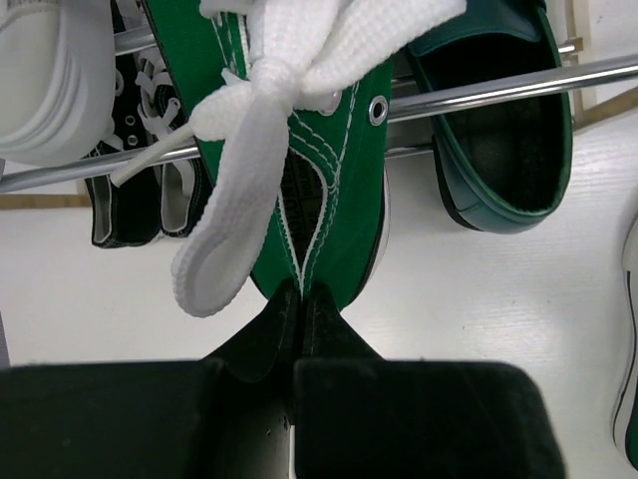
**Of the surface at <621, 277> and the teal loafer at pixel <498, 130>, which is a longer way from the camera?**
the surface at <621, 277>

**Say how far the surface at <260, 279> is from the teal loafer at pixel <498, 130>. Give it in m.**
around 0.183m

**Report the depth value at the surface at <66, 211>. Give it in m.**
around 0.427m

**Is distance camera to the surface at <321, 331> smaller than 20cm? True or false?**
true

